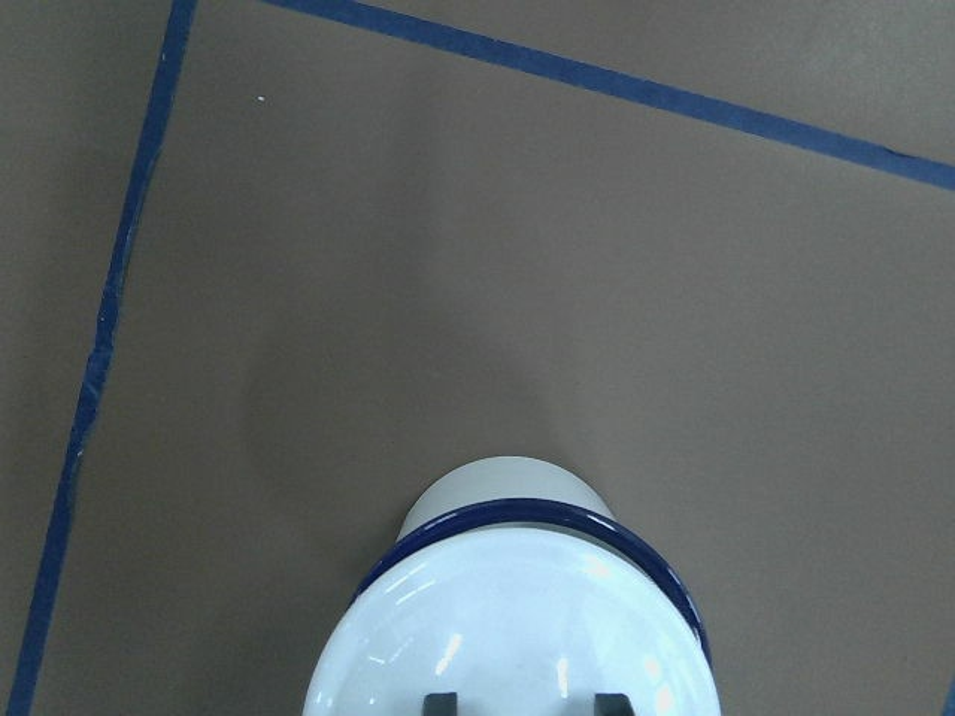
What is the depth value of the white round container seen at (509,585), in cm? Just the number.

16.6

